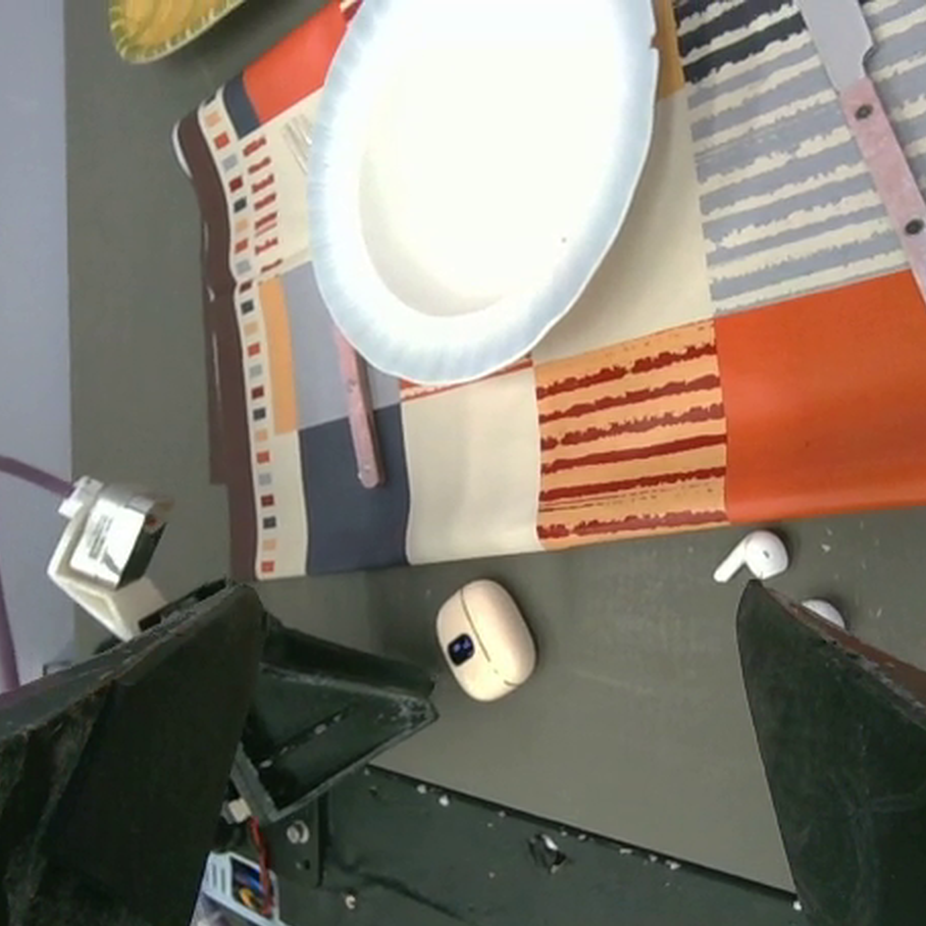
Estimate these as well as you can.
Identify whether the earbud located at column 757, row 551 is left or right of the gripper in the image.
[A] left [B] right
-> B
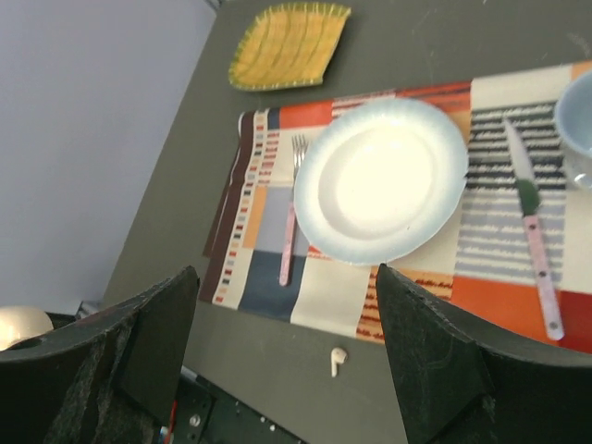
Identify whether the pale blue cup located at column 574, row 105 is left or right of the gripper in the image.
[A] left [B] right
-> B
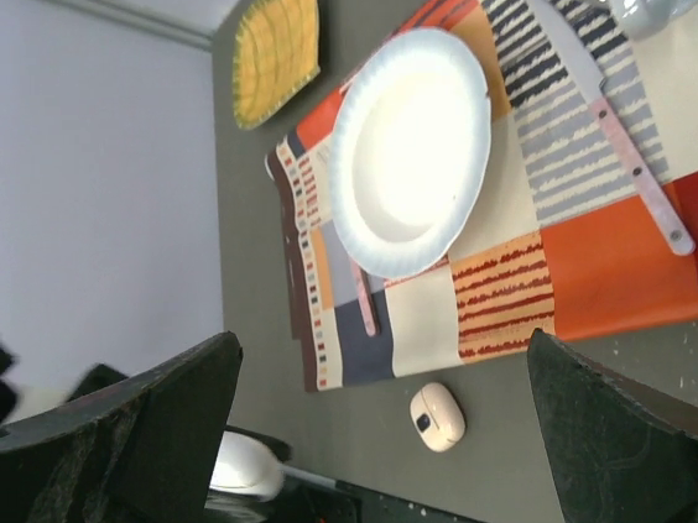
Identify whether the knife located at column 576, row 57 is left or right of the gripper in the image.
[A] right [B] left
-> A
